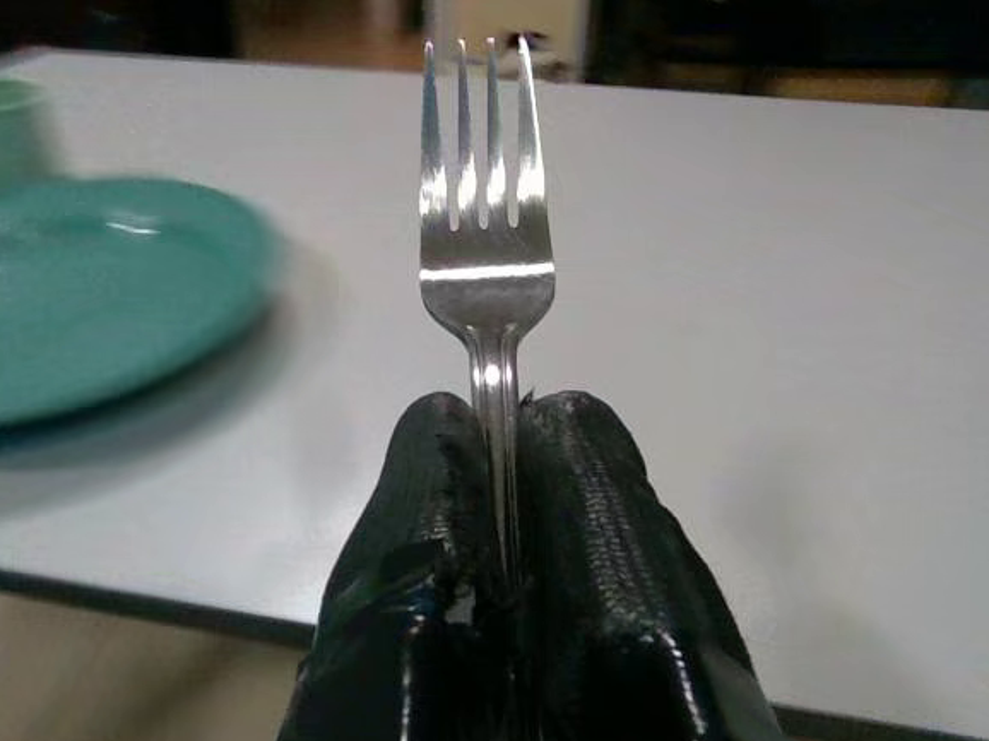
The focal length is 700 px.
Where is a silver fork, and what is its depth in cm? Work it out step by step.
Position in the image: (488, 272)
Edges: (432, 315), (543, 315)
Apparent size = 543 - 432 = 111 px
Physical size ≈ 1.9 cm
Distance from the camera = focal length × physical size / apparent size = 700 × 1.9 / 111 = 12.0 cm
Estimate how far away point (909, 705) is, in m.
0.179
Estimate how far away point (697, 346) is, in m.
0.311
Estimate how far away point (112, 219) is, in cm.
36.5
